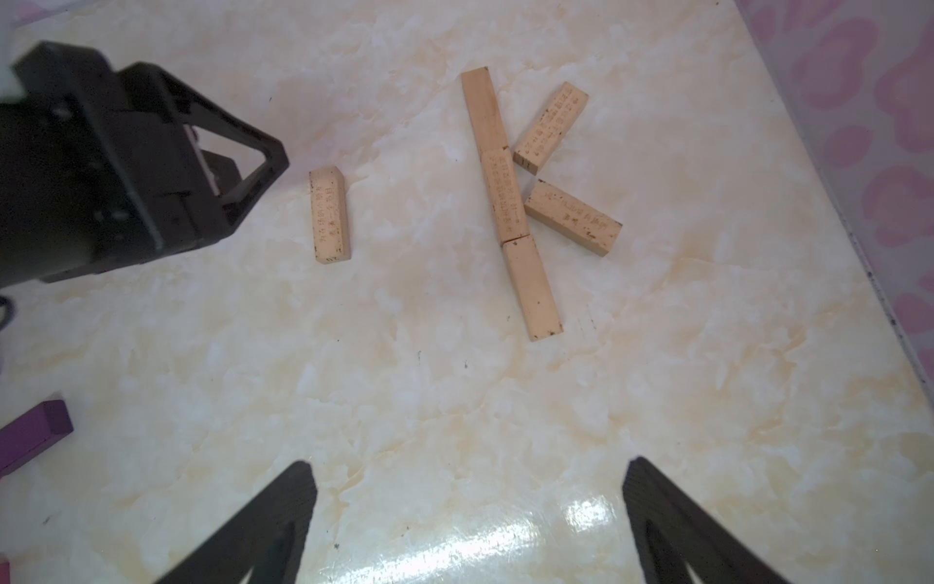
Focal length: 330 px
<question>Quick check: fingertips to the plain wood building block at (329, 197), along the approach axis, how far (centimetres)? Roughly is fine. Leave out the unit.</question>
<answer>22</answer>
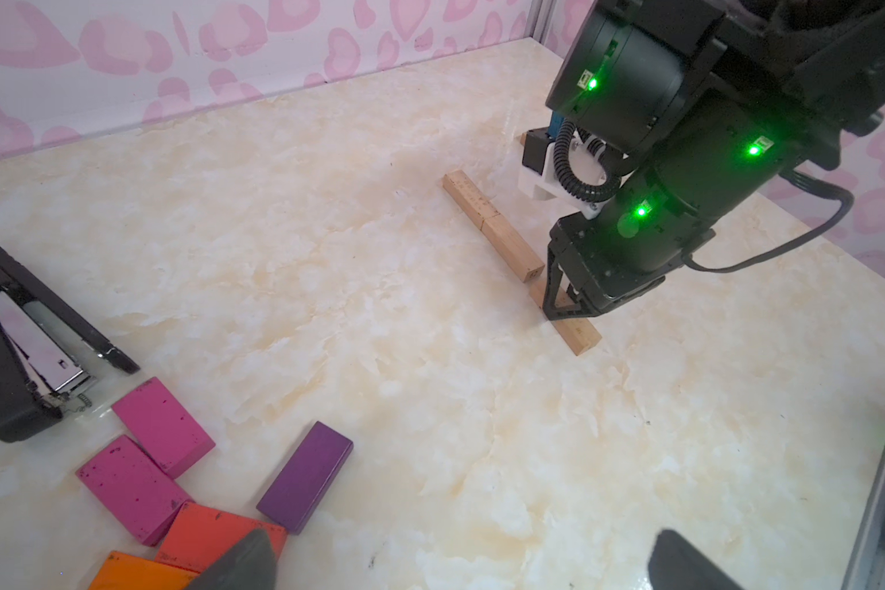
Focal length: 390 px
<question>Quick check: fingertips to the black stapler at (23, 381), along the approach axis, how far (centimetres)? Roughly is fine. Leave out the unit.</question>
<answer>13</answer>
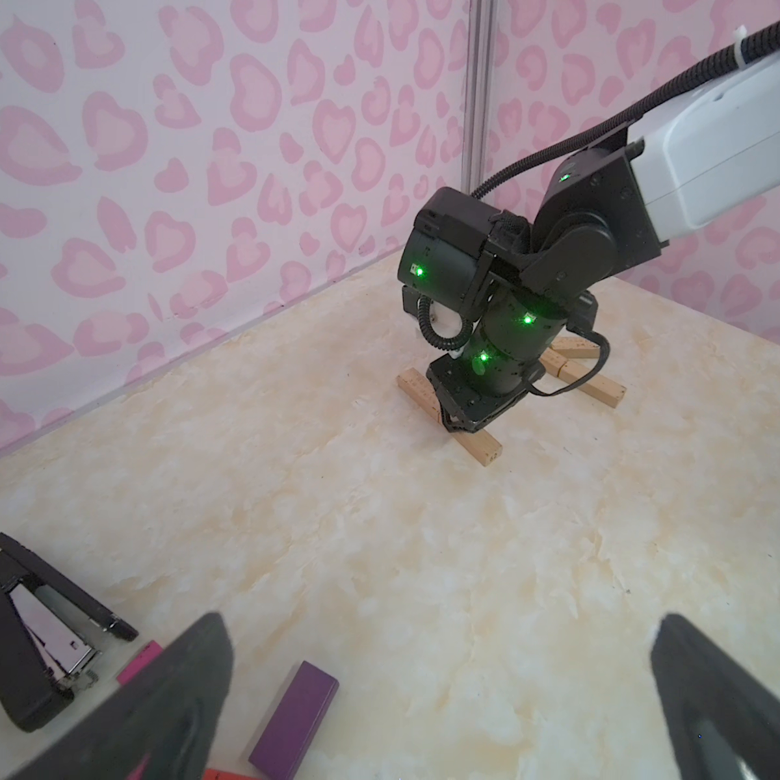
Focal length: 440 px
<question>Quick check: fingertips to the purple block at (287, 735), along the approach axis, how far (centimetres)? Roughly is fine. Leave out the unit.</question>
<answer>10</answer>
